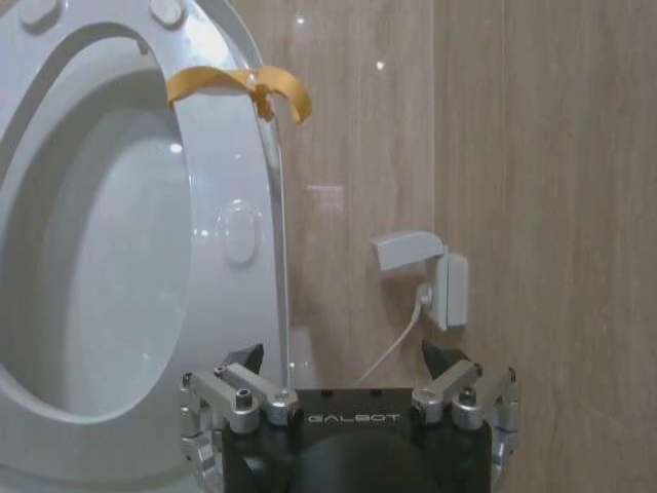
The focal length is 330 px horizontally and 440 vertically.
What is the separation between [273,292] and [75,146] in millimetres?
280

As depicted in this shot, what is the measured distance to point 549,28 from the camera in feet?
1.19

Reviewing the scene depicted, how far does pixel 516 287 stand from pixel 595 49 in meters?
0.21

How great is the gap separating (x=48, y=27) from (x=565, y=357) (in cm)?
60.6

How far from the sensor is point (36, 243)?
1.144 ft

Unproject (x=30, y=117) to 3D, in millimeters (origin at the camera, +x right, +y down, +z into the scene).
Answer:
(-314, -102, 334)

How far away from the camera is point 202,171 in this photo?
31.6cm

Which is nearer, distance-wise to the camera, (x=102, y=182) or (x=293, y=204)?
(x=102, y=182)

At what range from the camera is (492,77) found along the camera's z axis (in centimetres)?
47.6

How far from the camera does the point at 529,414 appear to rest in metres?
0.41

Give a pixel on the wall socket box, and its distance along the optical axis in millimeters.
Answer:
(457, 292), 561 millimeters

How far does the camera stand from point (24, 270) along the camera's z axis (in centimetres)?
33.6

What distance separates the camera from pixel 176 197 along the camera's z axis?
1.301ft

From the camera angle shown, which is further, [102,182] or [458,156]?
[458,156]

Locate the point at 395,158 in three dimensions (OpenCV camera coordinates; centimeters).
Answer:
(11.8, -13.0, 62.9)

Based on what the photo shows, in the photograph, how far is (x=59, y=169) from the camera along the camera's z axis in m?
0.36

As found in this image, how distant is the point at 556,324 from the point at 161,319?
1.464 feet

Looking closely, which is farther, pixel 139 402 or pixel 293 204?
pixel 293 204
